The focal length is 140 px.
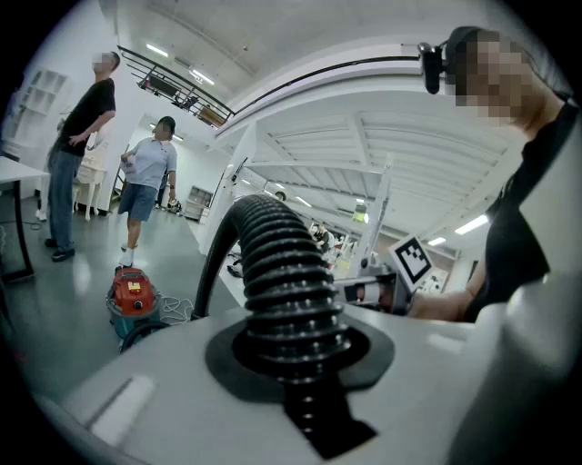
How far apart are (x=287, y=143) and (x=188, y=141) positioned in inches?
148.37

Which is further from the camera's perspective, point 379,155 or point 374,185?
point 379,155

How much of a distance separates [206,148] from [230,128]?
2366 mm

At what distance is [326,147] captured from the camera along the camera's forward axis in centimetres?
243.0

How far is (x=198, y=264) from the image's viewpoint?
5.478 feet

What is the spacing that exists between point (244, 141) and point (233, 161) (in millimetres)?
385

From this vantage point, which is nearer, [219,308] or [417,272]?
[417,272]

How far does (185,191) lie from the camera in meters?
4.045

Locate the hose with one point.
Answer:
[278,272]

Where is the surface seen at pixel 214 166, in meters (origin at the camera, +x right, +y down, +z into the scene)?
(-3.182, -2.568, 4.618)

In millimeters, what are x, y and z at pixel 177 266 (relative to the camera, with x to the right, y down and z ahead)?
(-1478, 436, 1387)

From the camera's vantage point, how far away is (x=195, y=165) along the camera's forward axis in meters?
4.027

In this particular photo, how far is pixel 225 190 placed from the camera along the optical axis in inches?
76.32

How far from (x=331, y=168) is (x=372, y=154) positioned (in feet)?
5.491

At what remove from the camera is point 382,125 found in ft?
4.570

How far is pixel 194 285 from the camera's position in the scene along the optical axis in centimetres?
124.0

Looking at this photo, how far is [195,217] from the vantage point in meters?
4.683

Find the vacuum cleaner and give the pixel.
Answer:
(133,295)

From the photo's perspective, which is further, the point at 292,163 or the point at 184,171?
the point at 184,171
